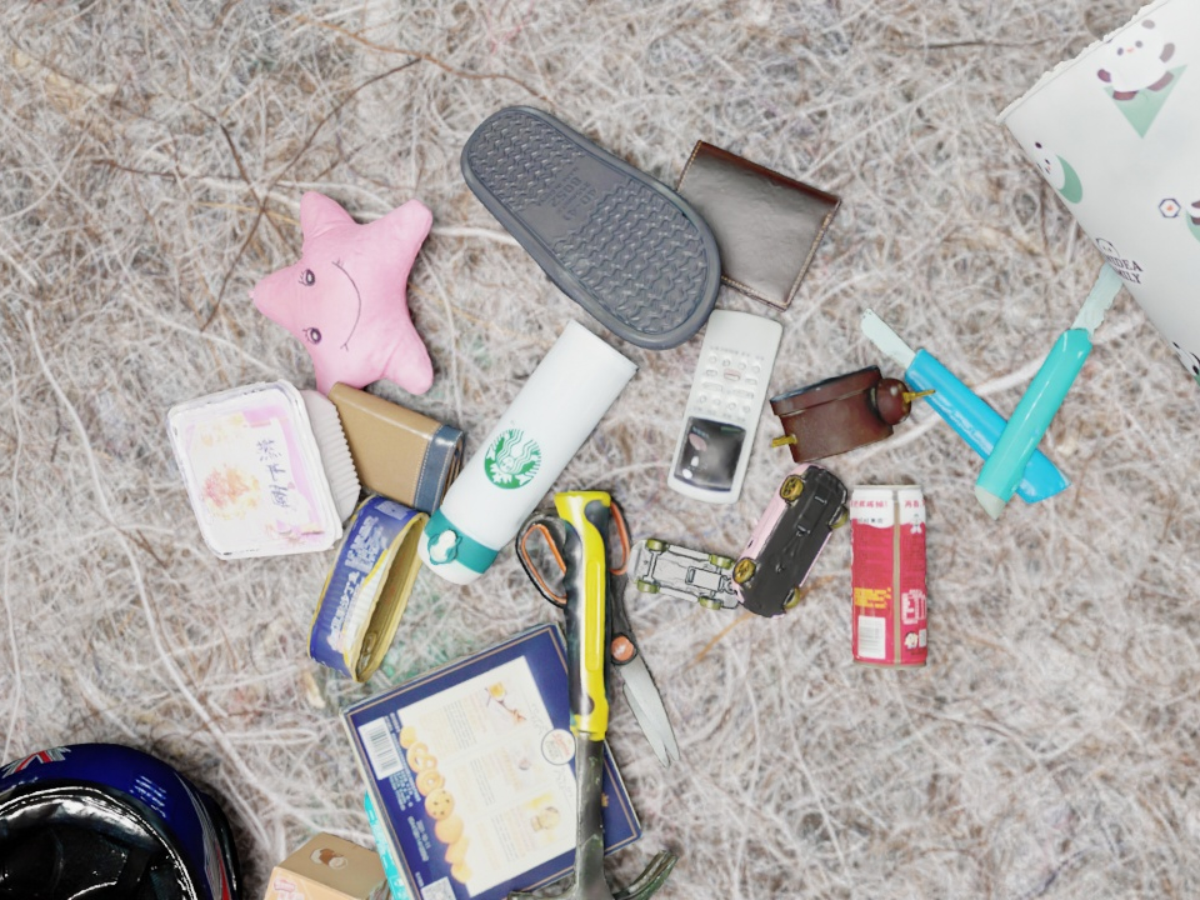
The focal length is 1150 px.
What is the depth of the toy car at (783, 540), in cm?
86.6
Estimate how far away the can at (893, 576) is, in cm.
84.6
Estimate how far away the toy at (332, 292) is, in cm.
94.3
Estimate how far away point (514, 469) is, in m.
0.87
